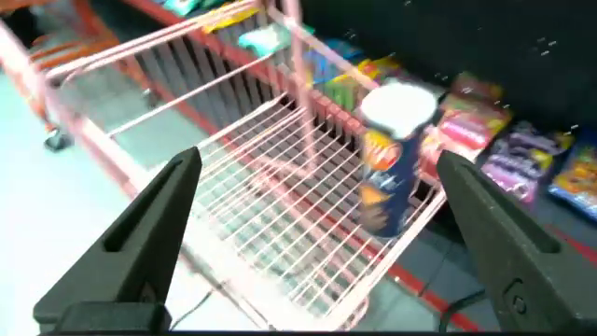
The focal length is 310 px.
**Question:** Of the spot at (114, 214) and the spot at (418, 260), which one is farther from the camera? Answer in JSON.
**Answer:** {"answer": "spot at (114, 214)"}

**Question:** From where this photo was taken, how far away is the spot at (534, 110) in inches? Answer in JSON.
**Answer:** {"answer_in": 28.4}

**Question:** distance from camera to the spot at (259, 41) in inches? Answer in JSON.
**Answer:** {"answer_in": 33.7}

**Question:** Is the spot at (562, 61) nearer to the camera than the spot at (238, 34), or the other way round? Answer in JSON.
**Answer:** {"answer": "spot at (562, 61)"}

